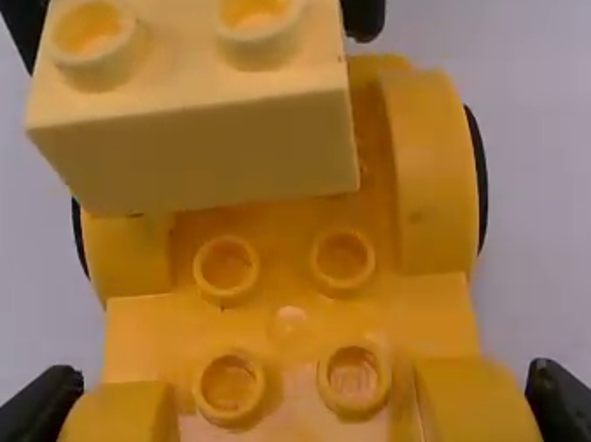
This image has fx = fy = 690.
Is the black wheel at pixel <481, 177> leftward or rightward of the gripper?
Looks like right.
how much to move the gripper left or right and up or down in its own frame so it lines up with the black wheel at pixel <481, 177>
The gripper should go 2.7 cm to the right and 2.5 cm up.
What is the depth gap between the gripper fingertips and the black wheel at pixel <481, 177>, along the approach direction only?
Approx. 2.1 cm.
